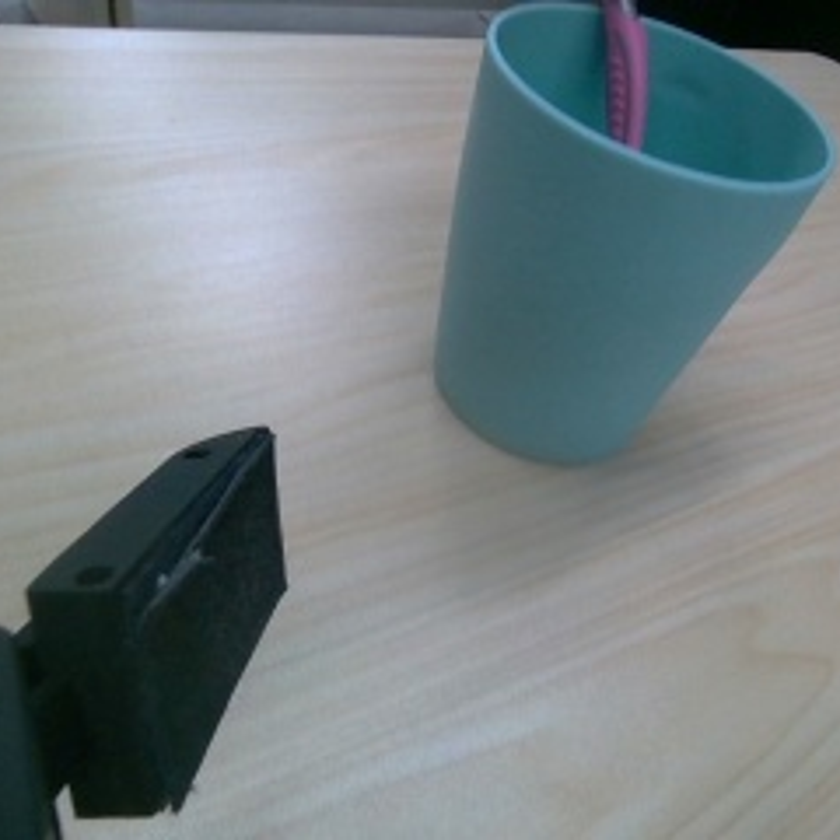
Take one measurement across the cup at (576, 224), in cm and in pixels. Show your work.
True size ≈ 7.3 cm
Endpoints: (462, 148), (718, 319)
Apparent size = √((718 − 462)² + (319 − 148)²) = 308 px
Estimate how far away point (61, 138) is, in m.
0.267
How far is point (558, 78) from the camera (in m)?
0.208
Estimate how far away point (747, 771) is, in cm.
17.7
